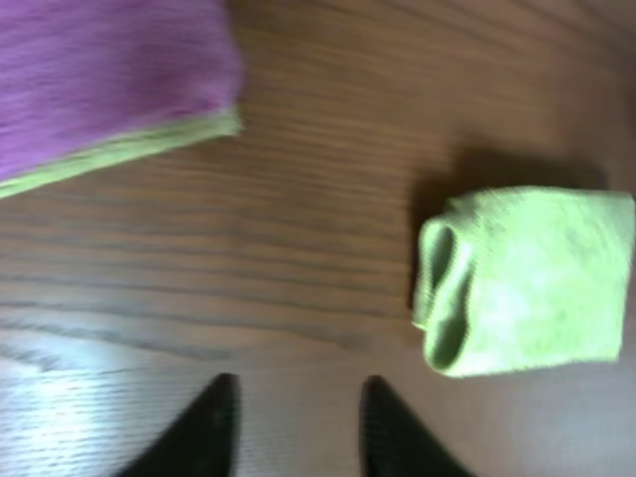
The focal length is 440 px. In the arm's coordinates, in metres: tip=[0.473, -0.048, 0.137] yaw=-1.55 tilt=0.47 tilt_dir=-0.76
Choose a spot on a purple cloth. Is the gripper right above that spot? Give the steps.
Purple cloth: at (8, 81)
Where the gripper would land: (201, 272)
Offset right in the picture ≈ -0.068 m
Offset up in the picture ≈ 0.078 m
Picture right, in the arm's axes = (cos(yaw), sin(yaw)) = (cos(-1.55), sin(-1.55)) = (0.021, -1.000)
Picture up, in the arm's axes = (-sin(yaw), cos(yaw)) = (1.000, 0.021)
Move = offset right · picture right + offset up · picture up = -0.068 · (0.021, -1.000) + 0.078 · (1.000, 0.021) = (0.077, 0.070) m
Target = tip + move = (0.473, -0.048) + (0.077, 0.070) = (0.550, 0.022) m
Distance to move = √(0.077² + 0.070²) = 0.104 m
Lined up (within 0.02 m)? 0.104 ≥ 0.02, so no
